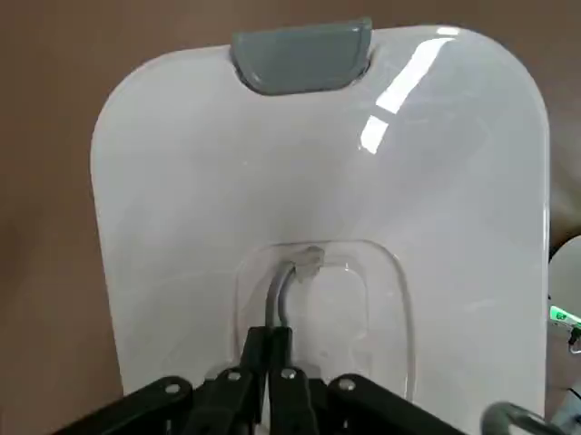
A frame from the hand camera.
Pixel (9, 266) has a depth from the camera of 42 centimeters.
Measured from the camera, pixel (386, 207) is 17 centimeters away.
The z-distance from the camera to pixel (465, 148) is 16 centimeters.
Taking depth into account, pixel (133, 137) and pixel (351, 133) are 10 centimeters apart.
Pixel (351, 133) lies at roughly 16 centimeters from the camera.
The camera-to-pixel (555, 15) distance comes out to 48 centimeters.
